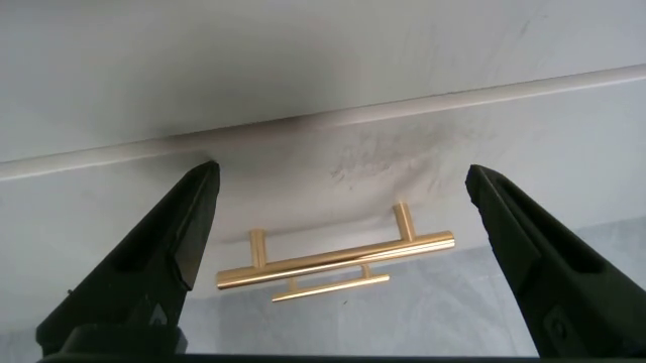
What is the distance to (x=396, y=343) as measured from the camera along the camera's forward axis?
1.749 ft

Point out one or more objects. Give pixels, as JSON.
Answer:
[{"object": "brass handle", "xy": [338, 259]}]
